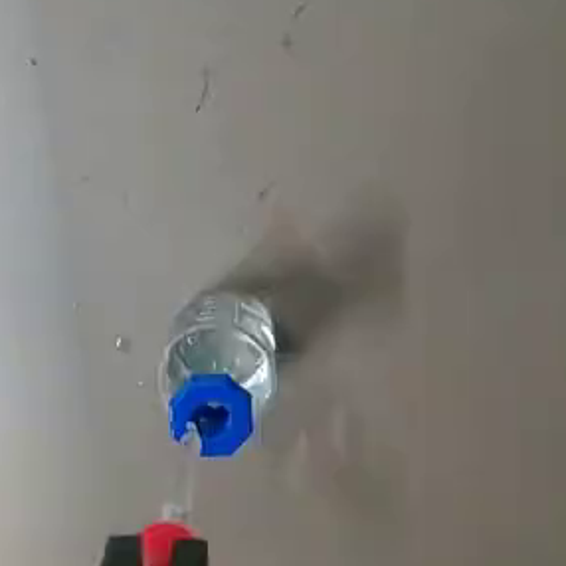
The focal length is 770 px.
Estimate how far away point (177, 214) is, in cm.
40.0
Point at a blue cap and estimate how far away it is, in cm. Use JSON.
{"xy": [210, 402], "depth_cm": 31.9}
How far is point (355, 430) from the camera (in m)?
0.431
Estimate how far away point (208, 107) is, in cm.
38.3
